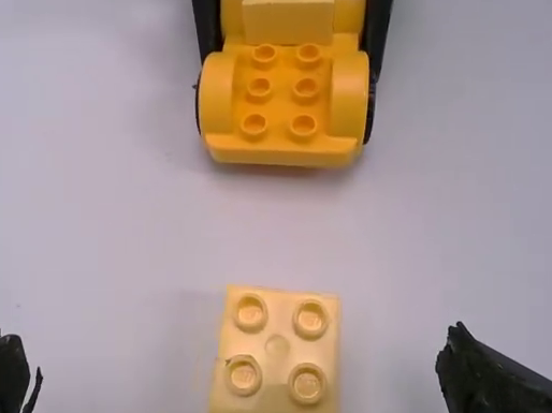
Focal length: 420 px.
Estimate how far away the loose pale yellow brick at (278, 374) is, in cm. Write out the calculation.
True size ≈ 3.2 cm
Edges: (213, 372), (338, 376)
Size in the image = sqrt((338 - 213)^2 + (376 - 372)^2) = 125 px
Distance from the camera = focal length * true size / size in the image = 420 * 3.2 / 125 = 10.8 cm
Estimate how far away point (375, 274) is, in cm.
13.7
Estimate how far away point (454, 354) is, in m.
0.089
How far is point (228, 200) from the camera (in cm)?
15.6
